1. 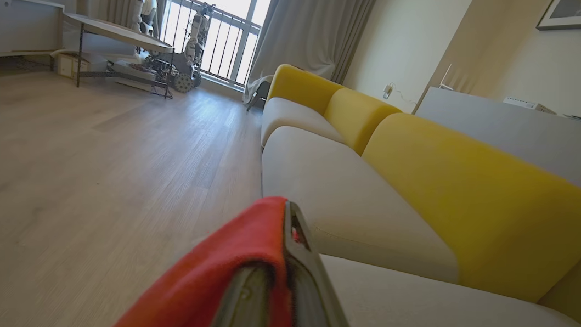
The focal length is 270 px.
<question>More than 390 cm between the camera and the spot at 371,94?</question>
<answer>nope</answer>
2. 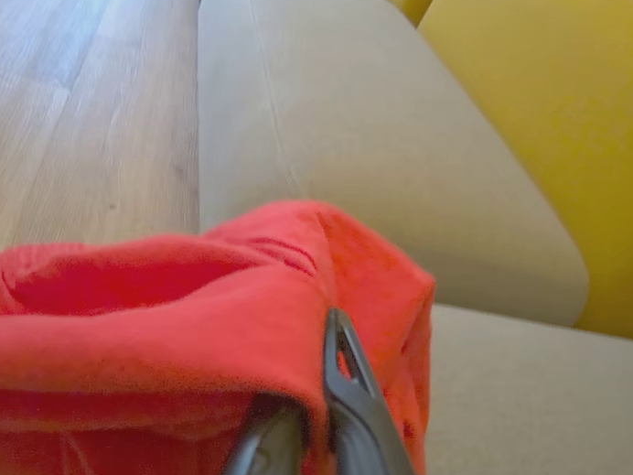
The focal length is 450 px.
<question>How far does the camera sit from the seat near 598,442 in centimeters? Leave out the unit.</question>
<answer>33.8</answer>
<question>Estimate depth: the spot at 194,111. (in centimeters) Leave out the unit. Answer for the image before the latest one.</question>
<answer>250.0</answer>
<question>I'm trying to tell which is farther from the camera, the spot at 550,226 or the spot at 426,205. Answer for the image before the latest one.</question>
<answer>spot at 426,205</answer>
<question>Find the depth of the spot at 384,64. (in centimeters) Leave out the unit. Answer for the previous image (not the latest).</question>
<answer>272.9</answer>
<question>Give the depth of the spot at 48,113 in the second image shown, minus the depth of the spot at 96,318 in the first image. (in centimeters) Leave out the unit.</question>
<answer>27.5</answer>
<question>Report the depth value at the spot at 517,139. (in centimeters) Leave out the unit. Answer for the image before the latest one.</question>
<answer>114.9</answer>
